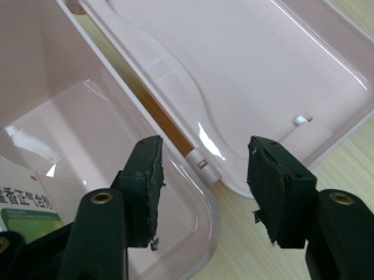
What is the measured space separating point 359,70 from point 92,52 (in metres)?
0.190

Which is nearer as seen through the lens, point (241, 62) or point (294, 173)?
point (294, 173)

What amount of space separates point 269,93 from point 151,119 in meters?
0.099

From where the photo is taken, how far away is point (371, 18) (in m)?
0.315

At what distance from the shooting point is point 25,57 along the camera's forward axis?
21.5cm

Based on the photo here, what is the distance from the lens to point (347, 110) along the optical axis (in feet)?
0.574

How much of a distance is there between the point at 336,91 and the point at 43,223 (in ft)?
0.813

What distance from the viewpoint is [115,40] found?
6.55 inches

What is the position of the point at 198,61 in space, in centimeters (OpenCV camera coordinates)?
(0.8, -5.7, 18.5)

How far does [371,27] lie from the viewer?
0.311 metres

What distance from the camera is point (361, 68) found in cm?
19.1

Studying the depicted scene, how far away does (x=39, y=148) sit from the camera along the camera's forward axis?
258 mm

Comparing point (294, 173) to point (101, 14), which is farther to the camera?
point (101, 14)

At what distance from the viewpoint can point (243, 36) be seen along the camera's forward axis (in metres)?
0.199

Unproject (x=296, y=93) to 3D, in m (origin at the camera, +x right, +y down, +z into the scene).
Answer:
(0.079, -0.033, 0.185)

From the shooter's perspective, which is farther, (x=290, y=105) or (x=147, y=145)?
(x=290, y=105)

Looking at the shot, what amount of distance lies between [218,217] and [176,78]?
95 millimetres

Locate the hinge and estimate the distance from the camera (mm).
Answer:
(197, 158), 126 mm
